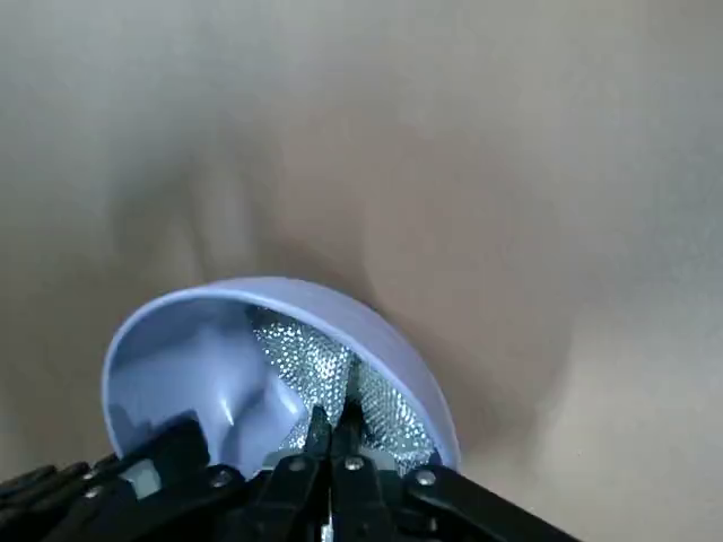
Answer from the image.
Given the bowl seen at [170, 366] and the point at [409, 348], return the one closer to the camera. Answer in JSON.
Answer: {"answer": "point at [409, 348]"}
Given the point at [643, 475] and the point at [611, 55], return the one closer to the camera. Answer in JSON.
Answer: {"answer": "point at [611, 55]"}
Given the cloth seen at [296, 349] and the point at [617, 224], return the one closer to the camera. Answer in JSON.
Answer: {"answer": "point at [617, 224]"}
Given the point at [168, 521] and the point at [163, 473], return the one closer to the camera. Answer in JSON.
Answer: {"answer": "point at [168, 521]"}
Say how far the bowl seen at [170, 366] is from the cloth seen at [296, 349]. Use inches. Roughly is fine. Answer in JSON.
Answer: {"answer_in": 2}
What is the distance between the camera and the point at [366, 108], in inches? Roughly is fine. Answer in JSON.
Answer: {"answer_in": 6}
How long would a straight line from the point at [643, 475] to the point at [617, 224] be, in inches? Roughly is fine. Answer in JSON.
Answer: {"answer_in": 4}
